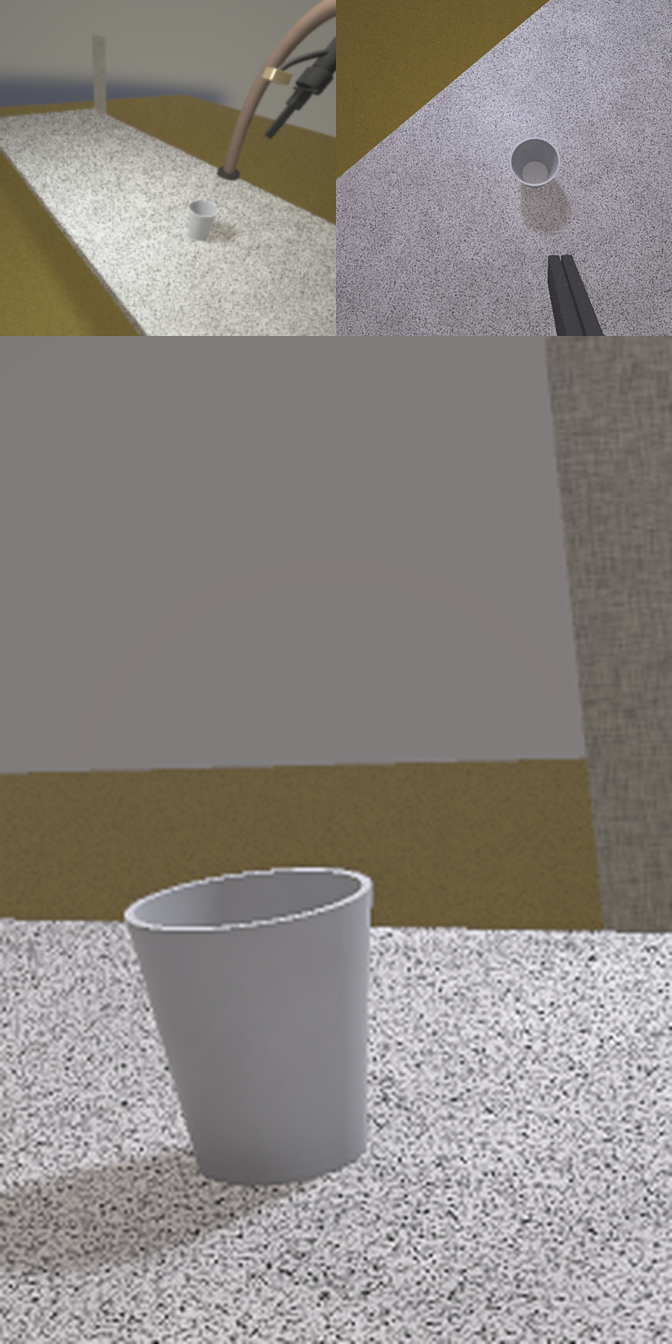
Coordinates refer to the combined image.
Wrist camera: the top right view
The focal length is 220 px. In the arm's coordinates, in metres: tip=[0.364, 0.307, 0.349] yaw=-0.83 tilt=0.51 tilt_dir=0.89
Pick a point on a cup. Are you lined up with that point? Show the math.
Cup: at (534, 162)
Going straight down, the gripper lands at: (543, 239)
Gap right in the image ~ -0.012 m
Gap up in the image ~ 0.147 m
Image right, in the arm's axes = (cos(yaw), sin(yaw)) = (cos(-0.83), sin(-0.83)) = (0.675, -0.738)
Image up, in the arm's axes = (-sin(yaw), cos(yaw)) = (0.738, 0.675)
Move = gap right * image right + gap up * image up = -0.012 * (0.675, -0.738) + 0.147 * (0.738, 0.675) = (0.100, 0.108) m
Target = tip + move = (0.364, 0.307) + (0.100, 0.108) = (0.464, 0.415) m
Distance to move = sqrt(0.100**2 + 0.108**2) = 0.147 m
Lined up (within 0.02 m)? 0.147 >= 0.02, so no
